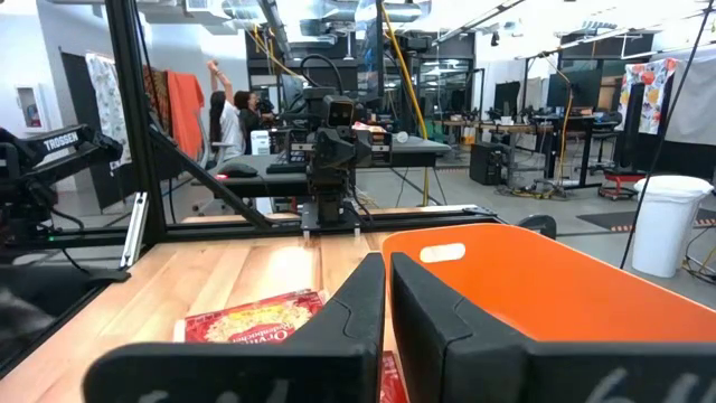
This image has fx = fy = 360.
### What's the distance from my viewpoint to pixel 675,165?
about 3.75 m

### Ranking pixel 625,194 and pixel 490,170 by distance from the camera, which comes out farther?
pixel 490,170

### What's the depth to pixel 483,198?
about 4.01 m

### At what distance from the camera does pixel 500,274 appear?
about 0.44 m

